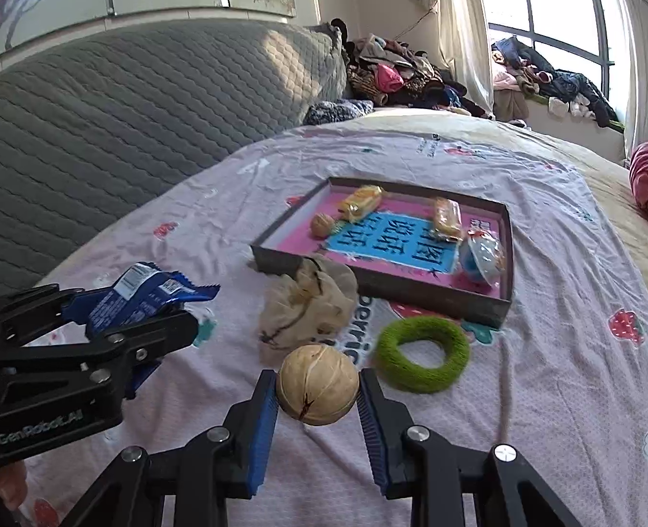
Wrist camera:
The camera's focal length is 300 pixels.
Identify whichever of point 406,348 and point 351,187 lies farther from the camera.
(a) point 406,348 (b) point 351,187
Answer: b
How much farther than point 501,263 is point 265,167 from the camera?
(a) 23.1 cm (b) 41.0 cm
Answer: b
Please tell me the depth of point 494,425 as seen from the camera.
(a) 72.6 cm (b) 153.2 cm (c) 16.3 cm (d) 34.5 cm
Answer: c
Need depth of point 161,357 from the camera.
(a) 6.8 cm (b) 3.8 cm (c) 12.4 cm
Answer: c
